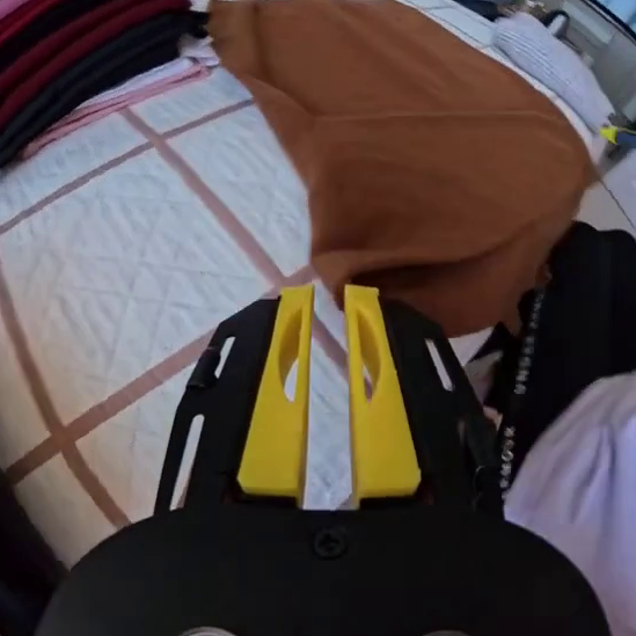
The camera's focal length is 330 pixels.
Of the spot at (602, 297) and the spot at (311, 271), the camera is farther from the spot at (602, 297).
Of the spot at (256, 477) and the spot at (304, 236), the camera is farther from the spot at (304, 236).
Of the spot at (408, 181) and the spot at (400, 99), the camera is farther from the spot at (400, 99).
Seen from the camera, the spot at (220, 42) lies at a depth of 31.2 centimetres.
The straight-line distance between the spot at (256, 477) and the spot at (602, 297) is 58.3 centimetres.
